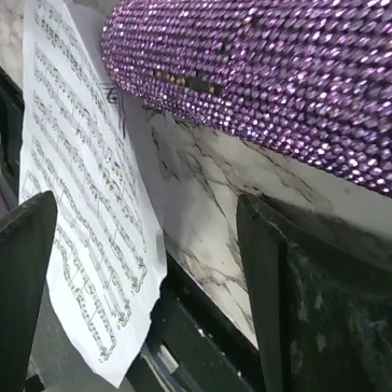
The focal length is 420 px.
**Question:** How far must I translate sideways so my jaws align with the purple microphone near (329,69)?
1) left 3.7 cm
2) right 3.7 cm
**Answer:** 2

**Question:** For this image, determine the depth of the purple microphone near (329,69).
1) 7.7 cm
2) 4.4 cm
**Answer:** 1

